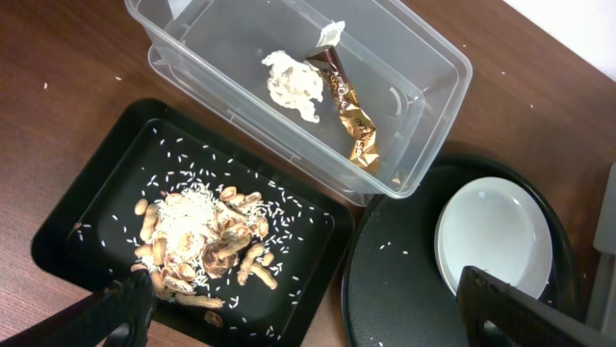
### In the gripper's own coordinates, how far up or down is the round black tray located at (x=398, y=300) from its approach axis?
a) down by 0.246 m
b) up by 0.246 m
a

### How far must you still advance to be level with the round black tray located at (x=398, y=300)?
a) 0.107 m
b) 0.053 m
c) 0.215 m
c

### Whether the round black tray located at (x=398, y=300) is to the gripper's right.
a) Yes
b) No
a

